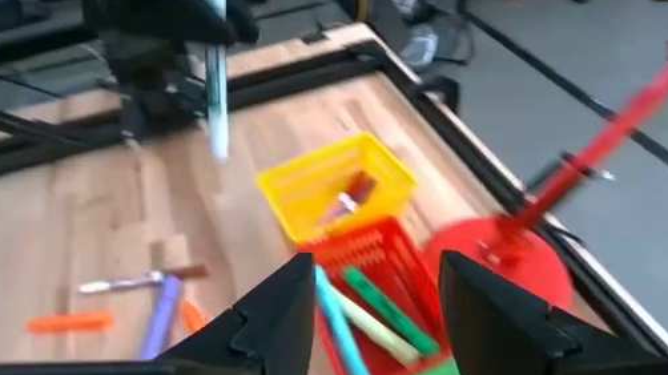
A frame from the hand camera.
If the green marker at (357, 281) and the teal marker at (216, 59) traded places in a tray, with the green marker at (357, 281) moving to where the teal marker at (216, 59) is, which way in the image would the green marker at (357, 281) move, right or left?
Left.
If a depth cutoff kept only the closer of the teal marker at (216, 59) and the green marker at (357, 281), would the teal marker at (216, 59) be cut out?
No.
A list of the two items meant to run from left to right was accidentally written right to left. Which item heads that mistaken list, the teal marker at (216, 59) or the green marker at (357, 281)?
The green marker.
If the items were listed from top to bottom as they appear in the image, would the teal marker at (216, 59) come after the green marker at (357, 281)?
No.
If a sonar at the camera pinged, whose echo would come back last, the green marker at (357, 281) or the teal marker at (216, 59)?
The green marker.
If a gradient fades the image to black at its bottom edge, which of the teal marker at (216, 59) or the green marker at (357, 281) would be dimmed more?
The green marker.
